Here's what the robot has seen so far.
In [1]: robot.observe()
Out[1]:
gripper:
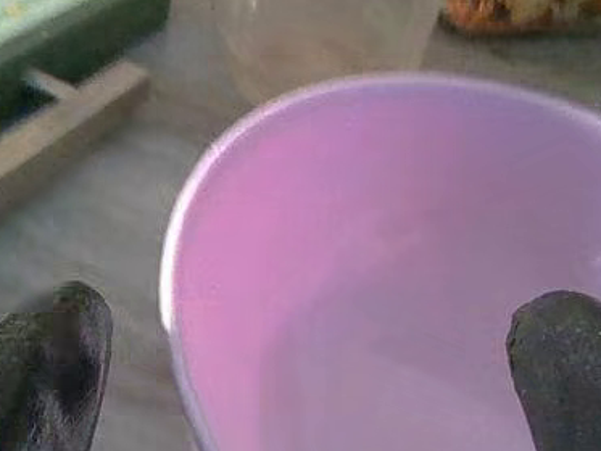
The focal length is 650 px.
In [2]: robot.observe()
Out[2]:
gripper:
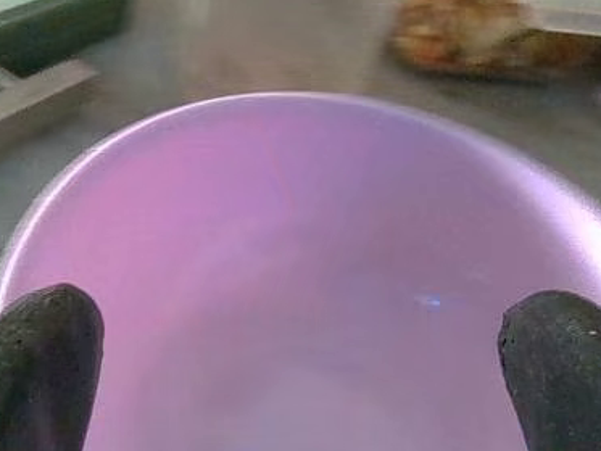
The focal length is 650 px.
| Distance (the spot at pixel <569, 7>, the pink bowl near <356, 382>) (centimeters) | 20 |
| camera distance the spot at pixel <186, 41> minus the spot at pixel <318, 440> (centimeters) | 9 |
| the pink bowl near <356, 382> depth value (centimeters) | 17 |
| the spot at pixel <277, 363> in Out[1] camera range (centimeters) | 15 |
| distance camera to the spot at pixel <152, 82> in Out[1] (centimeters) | 24 |
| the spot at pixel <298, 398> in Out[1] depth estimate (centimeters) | 15 |
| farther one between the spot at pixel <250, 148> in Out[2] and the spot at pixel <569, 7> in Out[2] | spot at pixel <569, 7> in Out[2] |
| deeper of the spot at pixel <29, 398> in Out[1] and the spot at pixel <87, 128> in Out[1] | spot at pixel <87, 128> in Out[1] |
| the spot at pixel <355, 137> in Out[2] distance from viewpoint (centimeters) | 16 |
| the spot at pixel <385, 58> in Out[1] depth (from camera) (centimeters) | 24 |
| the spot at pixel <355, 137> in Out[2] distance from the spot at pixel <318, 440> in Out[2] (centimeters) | 7 |
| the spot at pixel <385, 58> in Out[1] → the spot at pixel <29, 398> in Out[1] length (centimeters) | 20 |
